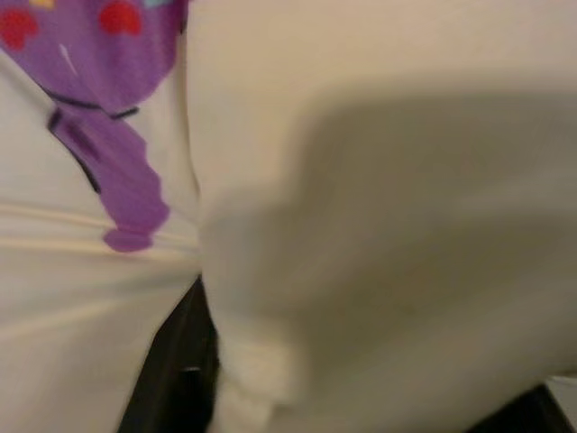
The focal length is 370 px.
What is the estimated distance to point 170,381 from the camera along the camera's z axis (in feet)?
0.229

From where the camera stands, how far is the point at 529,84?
81 millimetres

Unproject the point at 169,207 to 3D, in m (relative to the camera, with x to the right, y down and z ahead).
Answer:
(-0.033, -0.001, 0.101)

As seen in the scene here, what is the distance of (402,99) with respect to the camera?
9.5 centimetres

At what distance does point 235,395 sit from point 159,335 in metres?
0.019

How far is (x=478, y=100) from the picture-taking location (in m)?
0.083

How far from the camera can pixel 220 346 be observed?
0.065m

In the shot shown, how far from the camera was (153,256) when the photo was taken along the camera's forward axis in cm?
10.3

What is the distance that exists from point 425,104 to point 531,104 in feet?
0.074

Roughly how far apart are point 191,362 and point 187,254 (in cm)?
3.8

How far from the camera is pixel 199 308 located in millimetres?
71

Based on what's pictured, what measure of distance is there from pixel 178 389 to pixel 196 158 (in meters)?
0.042

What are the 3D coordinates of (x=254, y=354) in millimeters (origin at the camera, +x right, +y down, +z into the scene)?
(-7, 27, 70)

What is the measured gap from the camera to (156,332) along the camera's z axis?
7.8cm

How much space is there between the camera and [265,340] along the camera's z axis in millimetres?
68

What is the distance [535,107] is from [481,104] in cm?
1.1

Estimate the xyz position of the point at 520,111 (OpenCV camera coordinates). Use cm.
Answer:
(5.2, -2.3, 8.2)
